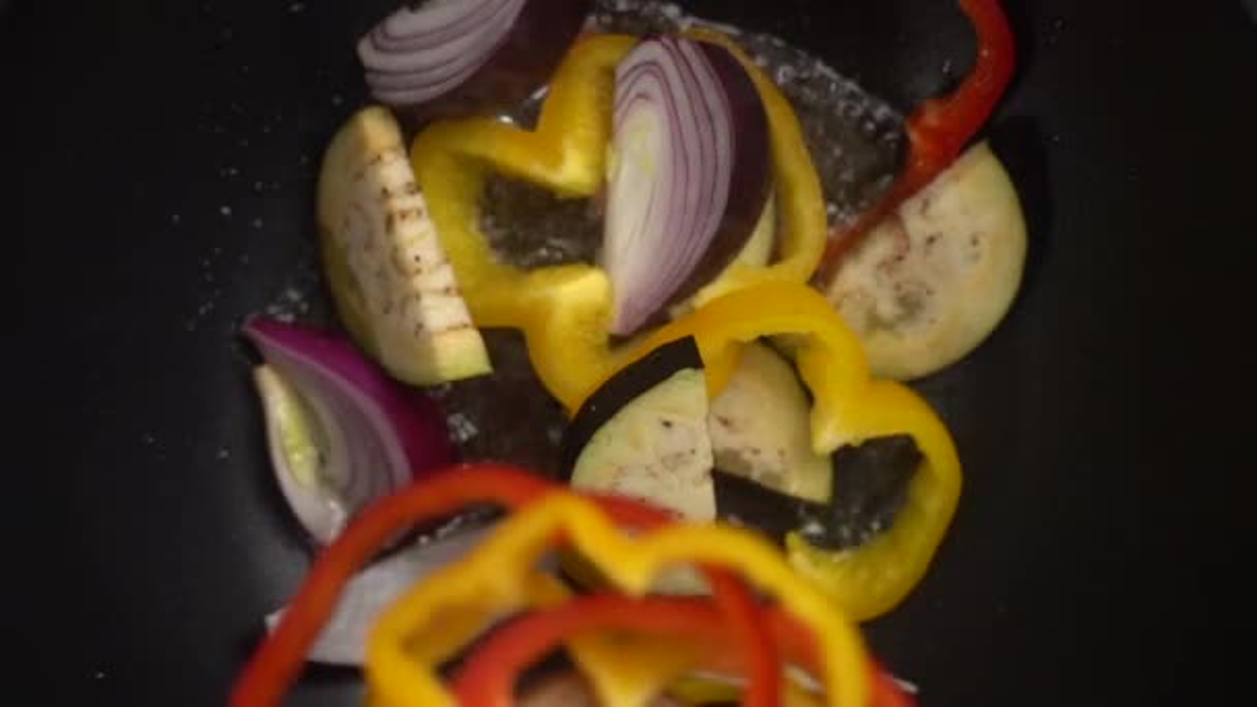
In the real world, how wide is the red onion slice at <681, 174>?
3.2 centimetres
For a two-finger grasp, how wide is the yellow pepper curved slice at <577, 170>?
7.9 centimetres
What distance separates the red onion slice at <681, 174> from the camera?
45.5 centimetres
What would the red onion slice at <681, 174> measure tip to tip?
5.8 centimetres
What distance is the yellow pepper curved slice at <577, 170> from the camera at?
46.5 centimetres
